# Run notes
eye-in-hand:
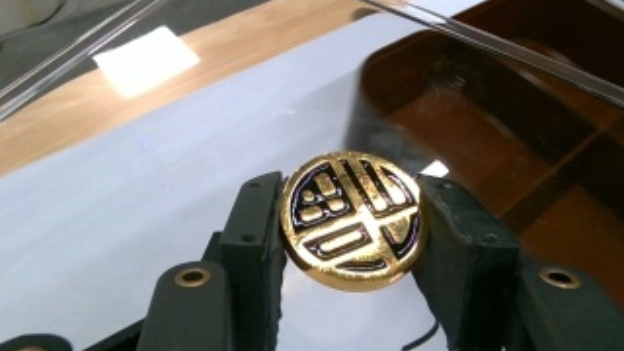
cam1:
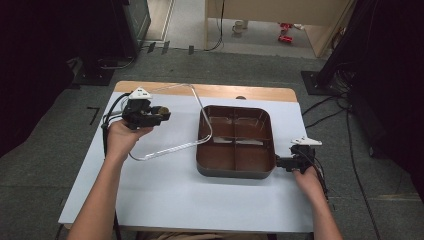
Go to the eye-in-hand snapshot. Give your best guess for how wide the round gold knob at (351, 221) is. ~3.0 centimetres
